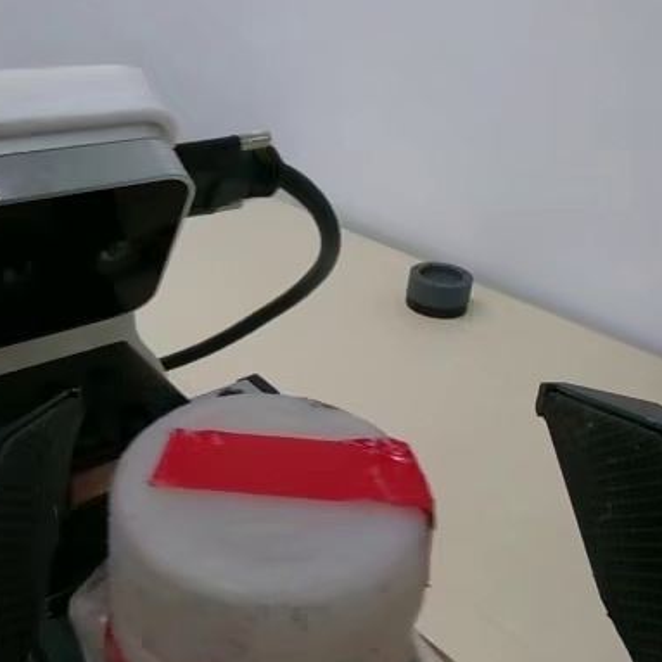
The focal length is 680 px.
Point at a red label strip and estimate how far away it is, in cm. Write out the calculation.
Pixel: (204, 460)
Edge pixels: (165, 447), (426, 483)
Span in the image = sqrt((426 - 165)**2 + (483 - 447)**2) = 263 px
Physical span ~ 3.5 cm
Distance from the camera = focal length * physical span / span in the image = 680 * 3.5 / 263 = 9.0 cm
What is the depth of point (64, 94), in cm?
11.4
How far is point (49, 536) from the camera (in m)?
0.082
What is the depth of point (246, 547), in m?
0.078
